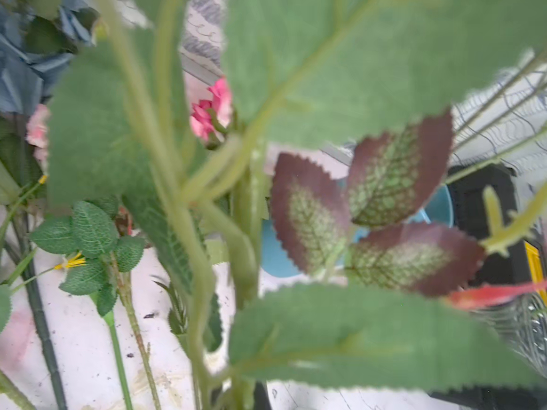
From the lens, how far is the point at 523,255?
1.907ft

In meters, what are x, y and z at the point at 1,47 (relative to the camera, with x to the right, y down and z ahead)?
(-0.212, -0.115, 0.228)

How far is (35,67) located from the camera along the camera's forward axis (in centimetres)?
24.4

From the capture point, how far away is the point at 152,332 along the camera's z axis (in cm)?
30.8

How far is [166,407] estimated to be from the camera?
0.30 m

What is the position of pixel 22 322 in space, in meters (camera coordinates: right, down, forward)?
(-0.209, 0.092, 0.237)

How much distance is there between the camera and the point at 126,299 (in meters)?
0.28

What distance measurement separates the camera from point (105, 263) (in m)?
0.27

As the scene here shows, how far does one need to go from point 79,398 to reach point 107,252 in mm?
121

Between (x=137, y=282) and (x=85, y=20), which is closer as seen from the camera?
(x=85, y=20)

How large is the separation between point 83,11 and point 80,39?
0.090ft

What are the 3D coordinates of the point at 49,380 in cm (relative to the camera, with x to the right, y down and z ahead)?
(-18.9, 13.9, 24.0)

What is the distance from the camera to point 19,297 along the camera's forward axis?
23.7 centimetres

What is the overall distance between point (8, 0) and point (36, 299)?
0.731 ft

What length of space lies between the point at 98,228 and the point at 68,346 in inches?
4.05

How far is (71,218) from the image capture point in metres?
0.24

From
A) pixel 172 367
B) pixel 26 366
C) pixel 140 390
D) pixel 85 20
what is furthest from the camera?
pixel 172 367

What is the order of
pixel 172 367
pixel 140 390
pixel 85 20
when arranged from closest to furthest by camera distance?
pixel 85 20 < pixel 140 390 < pixel 172 367

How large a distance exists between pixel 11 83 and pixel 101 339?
21.7 centimetres

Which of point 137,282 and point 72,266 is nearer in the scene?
point 72,266

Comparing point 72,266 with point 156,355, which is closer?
point 72,266

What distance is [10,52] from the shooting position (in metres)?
0.23

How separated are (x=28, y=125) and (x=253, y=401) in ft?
0.87
